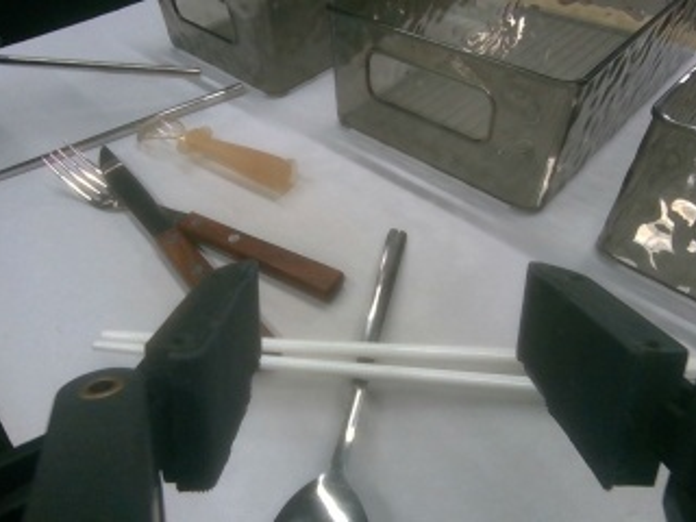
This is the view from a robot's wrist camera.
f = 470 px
camera proximity the surface at (181, 44) vs the surface at (679, 257): The surface at (679, 257).
the surface at (92, 107) distance from viewpoint: 36 cm.
closest between the surface at (618, 129) and the surface at (31, 342): The surface at (31, 342).
the surface at (92, 107) ↔ the surface at (642, 216) distance: 37 cm.
distance from camera to the surface at (312, 214): 27 cm.
